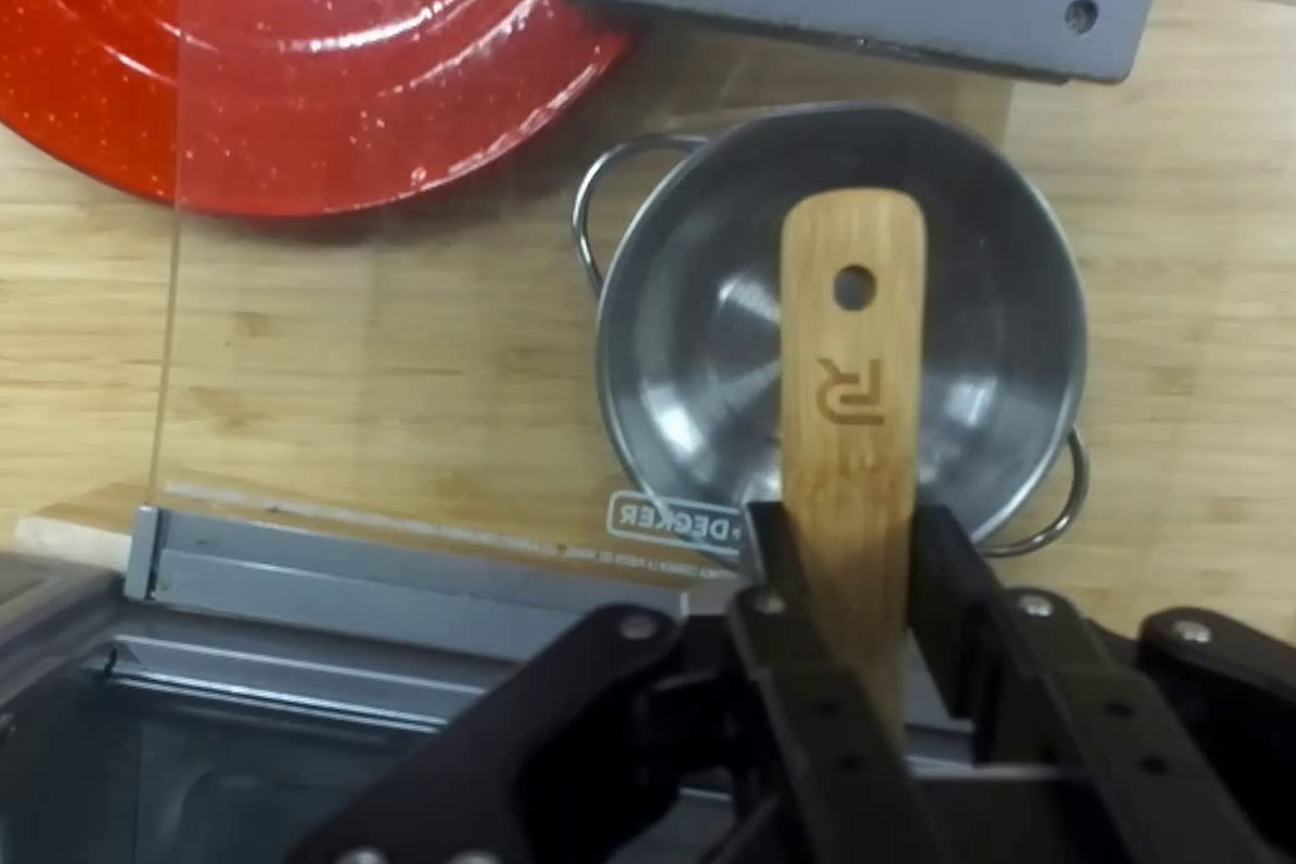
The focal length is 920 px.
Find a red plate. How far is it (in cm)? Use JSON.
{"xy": [297, 108], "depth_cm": 25.7}
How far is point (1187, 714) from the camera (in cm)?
11.5
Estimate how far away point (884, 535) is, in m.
0.160
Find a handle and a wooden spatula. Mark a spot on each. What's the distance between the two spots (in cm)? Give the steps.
Handle: at (654, 142), depth: about 25.2 cm
Wooden spatula: at (854, 229), depth: about 15.4 cm
Offset across the image: about 6.1 cm
Depth offset = 25.2 - 15.4 = 9.8 cm
Total distance = sqrt(offset across the image^2 + depth offset^2) = sqrt(6.1^2 + 9.8^2) = 11.5 cm
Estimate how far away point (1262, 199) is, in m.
0.269
